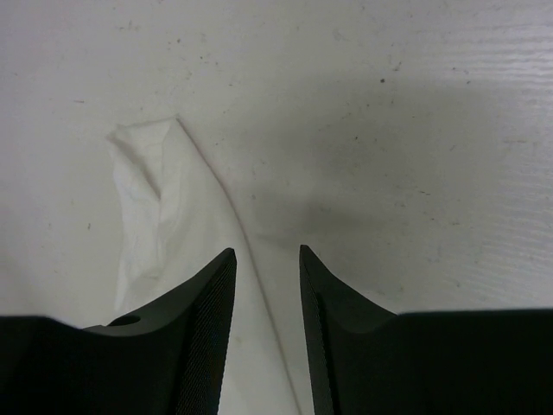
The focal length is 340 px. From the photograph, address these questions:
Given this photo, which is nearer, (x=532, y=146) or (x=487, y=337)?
(x=487, y=337)

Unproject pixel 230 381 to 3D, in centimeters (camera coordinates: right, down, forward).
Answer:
(-2.9, 10.6, 20.9)

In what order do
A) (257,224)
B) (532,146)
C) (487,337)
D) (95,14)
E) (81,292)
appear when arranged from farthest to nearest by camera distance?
(81,292) → (95,14) → (257,224) → (532,146) → (487,337)

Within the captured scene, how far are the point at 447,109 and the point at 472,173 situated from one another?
0.079 ft

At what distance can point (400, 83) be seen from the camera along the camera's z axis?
0.402 ft

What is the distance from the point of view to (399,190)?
0.433 ft

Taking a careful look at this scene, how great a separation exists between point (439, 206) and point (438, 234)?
0.011 metres

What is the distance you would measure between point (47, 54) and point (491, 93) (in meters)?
0.254

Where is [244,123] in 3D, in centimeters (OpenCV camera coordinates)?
(-1.5, -4.1, 15.9)

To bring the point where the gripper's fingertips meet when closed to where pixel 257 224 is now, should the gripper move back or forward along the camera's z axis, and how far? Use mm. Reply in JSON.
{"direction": "forward", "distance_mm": 20}

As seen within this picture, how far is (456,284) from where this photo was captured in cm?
13.0

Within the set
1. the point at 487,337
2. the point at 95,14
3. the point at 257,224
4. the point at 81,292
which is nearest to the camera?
the point at 487,337

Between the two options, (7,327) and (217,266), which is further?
(217,266)

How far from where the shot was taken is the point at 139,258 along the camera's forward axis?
0.223 meters

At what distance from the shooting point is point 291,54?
14.0 centimetres

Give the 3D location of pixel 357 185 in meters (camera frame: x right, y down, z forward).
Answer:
(0.033, -0.010, 0.140)

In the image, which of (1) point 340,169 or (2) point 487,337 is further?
(1) point 340,169

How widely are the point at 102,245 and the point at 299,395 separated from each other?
0.167m

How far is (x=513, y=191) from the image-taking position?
11.3cm

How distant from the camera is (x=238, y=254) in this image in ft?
0.590

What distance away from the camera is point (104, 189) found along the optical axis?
22.5 cm

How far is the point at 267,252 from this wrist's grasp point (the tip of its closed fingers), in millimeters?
21

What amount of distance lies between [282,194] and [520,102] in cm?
9.5

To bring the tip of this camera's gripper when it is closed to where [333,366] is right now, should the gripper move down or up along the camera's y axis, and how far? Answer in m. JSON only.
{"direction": "down", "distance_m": 0.018}

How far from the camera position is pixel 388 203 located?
135mm

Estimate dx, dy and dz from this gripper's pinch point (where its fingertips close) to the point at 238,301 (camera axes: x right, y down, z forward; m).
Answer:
(-0.017, 0.031, 0.039)

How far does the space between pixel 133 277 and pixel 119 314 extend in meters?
0.042
